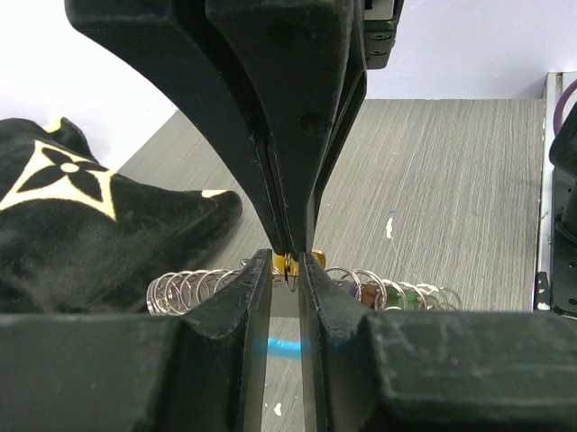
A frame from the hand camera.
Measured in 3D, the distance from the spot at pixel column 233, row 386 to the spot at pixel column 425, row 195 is 43 centimeters.
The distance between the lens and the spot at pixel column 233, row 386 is 6 centimeters.
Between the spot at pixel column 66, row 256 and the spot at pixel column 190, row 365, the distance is 37 centimeters.
